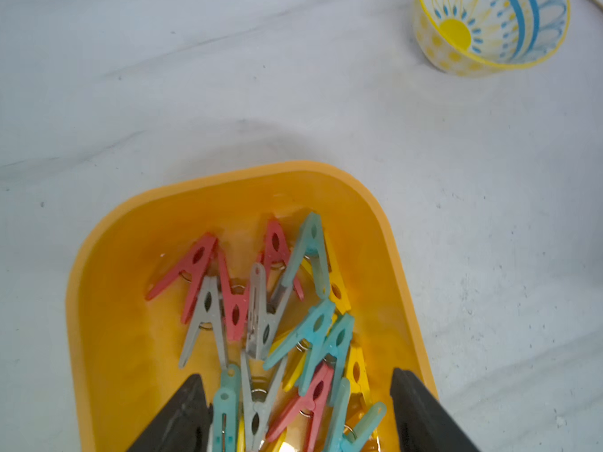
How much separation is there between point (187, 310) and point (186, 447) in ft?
0.365

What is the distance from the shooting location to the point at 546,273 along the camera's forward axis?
25.0 cm

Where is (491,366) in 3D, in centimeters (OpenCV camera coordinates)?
(14.0, 9.7, 23.4)

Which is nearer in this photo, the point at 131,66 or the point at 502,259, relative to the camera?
the point at 131,66

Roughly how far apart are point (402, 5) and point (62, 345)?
1.148 ft

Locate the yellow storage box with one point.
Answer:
(221,181)

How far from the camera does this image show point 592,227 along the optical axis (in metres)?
0.262

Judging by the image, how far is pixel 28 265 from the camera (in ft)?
0.611

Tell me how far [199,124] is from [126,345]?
14.3 centimetres

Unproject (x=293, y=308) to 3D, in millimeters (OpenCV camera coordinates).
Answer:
(-6, 51, 203)

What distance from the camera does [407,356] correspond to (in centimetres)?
15.8

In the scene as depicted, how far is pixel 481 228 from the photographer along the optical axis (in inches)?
9.63

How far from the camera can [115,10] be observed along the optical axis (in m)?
0.213

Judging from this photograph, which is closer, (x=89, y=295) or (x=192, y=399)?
(x=192, y=399)

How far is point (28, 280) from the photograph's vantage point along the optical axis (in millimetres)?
185

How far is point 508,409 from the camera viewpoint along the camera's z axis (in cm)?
23.3

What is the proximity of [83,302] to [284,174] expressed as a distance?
11.0cm

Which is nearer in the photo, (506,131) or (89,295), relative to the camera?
(89,295)
